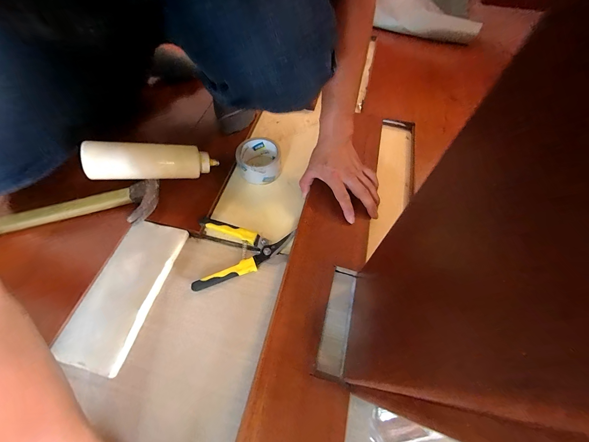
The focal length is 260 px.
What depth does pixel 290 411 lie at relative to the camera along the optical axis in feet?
1.050

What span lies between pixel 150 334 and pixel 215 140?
0.435 metres

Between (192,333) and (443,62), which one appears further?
(443,62)

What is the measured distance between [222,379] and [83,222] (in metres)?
0.392

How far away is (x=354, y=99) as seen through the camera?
45.5 cm

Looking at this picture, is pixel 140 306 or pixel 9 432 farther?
pixel 140 306

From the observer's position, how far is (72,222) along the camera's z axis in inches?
18.69

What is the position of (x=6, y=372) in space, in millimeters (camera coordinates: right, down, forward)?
(-236, 123, 209)

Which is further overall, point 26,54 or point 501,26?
point 501,26

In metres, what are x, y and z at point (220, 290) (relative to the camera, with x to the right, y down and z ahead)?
(-0.121, 0.114, 0.421)

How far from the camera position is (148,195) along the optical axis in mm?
462

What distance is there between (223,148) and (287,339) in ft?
1.501

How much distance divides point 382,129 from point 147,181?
520 mm

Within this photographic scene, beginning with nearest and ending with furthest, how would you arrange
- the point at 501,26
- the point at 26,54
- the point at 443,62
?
the point at 26,54 → the point at 443,62 → the point at 501,26

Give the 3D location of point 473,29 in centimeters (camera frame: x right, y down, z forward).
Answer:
(53.5, -57.3, 76.4)

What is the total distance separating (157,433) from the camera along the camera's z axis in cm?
32.5

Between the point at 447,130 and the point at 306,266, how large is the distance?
48.9 cm

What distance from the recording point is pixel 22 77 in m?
0.431

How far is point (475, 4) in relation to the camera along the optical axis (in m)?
1.025

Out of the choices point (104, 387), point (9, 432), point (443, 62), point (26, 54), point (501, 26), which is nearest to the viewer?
point (9, 432)

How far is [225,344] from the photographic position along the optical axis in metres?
0.383

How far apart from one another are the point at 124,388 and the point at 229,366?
14.4 centimetres

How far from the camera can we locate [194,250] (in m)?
0.458
